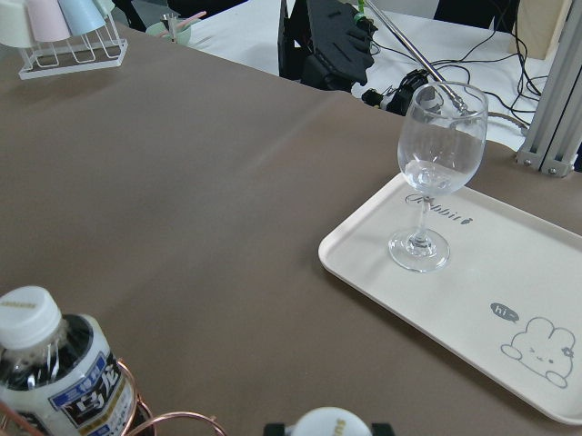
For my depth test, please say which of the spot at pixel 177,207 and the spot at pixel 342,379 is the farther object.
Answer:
The spot at pixel 177,207
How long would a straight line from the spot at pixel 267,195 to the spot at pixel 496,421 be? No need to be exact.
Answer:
38 cm
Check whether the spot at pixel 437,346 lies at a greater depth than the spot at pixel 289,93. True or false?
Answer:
False
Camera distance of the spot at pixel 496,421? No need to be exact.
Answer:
36 cm
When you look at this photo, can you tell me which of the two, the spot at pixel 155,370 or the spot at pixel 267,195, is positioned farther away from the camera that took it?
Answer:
The spot at pixel 267,195
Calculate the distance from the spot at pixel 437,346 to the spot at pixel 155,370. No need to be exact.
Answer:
28 cm
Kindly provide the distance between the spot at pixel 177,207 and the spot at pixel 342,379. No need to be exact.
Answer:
33 cm
